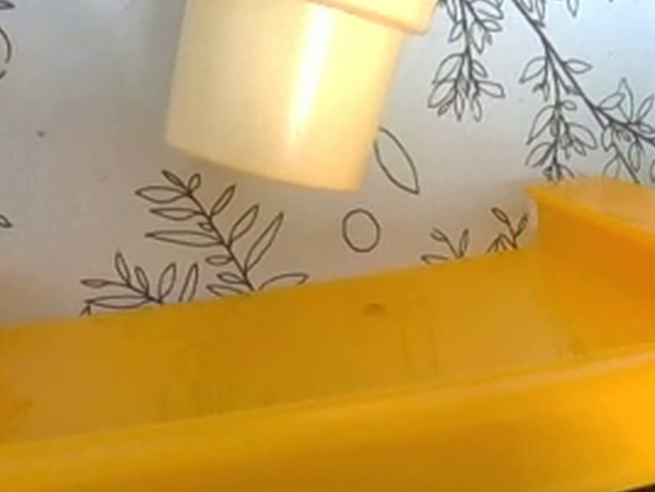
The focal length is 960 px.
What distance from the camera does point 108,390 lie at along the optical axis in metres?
0.106

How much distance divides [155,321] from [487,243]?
0.173ft

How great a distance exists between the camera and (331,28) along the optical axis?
110 millimetres

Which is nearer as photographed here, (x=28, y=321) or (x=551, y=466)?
(x=551, y=466)

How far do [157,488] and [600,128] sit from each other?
4.28 inches

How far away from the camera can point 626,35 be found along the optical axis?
150mm

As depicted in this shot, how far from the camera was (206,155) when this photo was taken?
11.5 cm

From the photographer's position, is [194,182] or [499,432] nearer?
[499,432]

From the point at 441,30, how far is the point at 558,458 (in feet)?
0.279

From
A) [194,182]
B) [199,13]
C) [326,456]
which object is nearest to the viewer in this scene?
[326,456]

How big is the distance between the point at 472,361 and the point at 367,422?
0.038 metres

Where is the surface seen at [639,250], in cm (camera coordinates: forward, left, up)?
(11.9, -3.9, -0.1)

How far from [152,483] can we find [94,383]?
4.8 cm

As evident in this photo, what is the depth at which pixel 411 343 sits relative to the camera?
0.367 ft

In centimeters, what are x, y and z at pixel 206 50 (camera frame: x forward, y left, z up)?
(11.4, 1.3, 2.2)

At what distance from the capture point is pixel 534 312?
11.9cm

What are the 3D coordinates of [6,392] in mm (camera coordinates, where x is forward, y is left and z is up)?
(108, 35, -16)

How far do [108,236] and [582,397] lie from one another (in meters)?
0.082

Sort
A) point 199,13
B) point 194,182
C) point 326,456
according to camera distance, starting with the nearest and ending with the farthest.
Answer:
point 326,456
point 199,13
point 194,182

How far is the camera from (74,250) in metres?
0.134

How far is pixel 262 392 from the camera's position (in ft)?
0.332

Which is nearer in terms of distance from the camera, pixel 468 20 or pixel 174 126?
pixel 174 126

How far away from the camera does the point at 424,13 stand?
4.52 inches
